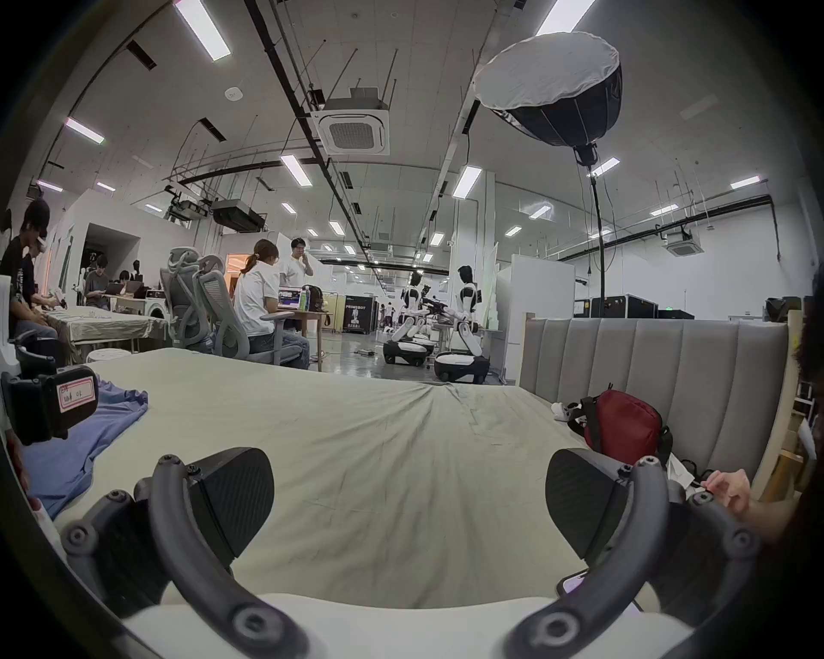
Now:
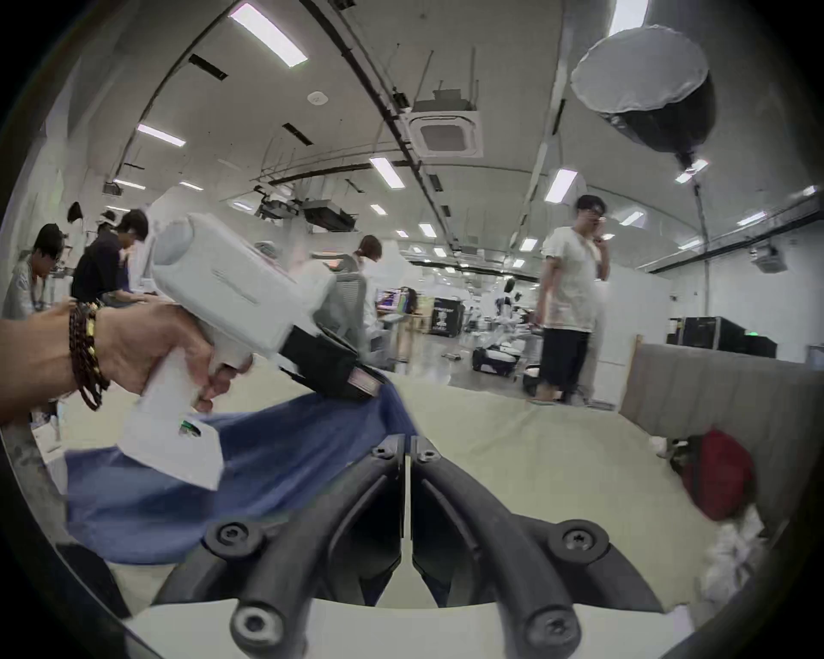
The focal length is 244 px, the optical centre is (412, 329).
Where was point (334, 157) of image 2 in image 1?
[245, 154]
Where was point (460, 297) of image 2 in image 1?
[373, 294]
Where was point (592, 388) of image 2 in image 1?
[504, 368]
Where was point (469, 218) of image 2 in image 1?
[379, 215]
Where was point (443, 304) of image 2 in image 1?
[355, 301]
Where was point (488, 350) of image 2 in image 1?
[399, 343]
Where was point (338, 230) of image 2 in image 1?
[247, 231]
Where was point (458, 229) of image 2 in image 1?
[368, 226]
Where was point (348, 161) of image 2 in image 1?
[258, 159]
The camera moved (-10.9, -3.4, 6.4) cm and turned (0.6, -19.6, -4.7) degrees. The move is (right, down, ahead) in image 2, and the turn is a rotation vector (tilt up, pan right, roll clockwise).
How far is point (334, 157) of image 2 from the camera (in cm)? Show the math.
Same point in image 1: (245, 154)
Lens distortion: too large to triangulate
Estimated depth ≈ 557.7 cm
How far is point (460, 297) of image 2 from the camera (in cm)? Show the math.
Same point in image 1: (373, 294)
Lens distortion: small
Without the rotation = (373, 294) rotated by (-0.6, 19.6, 4.7) degrees = (460, 297)
Disparity in x = 460 - 460 = 0 px, too small to triangulate
Estimated depth ≈ 773.7 cm
